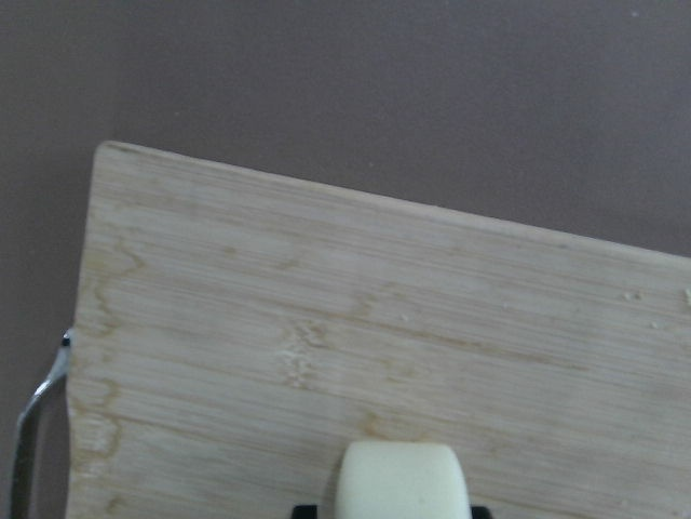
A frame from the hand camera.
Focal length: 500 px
Give the 3D distance separating the surface at (228, 235) and the surface at (270, 96). Measure in centimeters. Number only.
=> 4.9
The surface at (201, 71) is how far from the camera in centimeters? Number only.
=> 16.5
How far away does the surface at (314, 436) sit from the point where this was shot in centimeters? Number only.
=> 16.0
